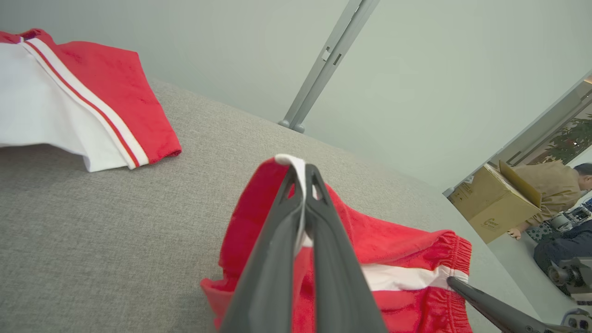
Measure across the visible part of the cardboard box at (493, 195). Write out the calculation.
Physical span ≈ 33.0 cm
Edge pixels: (475, 174), (517, 224)
Apparent span = √((517 - 475)² + (224 - 174)²) = 65 px
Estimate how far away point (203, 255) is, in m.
0.171
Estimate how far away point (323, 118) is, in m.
0.784
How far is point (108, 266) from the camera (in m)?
0.136
